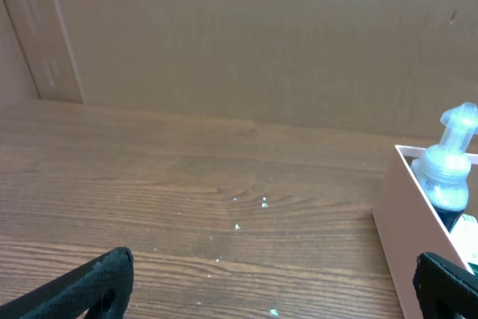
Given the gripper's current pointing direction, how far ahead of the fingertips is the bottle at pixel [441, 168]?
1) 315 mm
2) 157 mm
2)
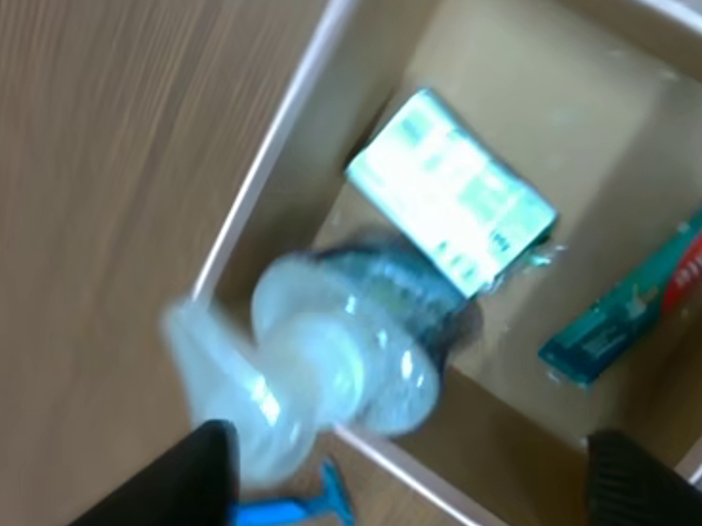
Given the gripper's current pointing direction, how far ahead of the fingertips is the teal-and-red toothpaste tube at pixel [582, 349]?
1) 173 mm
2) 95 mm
1)
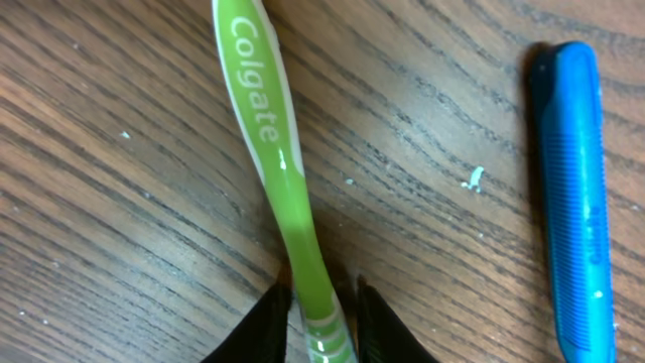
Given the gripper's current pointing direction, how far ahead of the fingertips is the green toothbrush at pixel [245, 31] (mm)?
8 mm
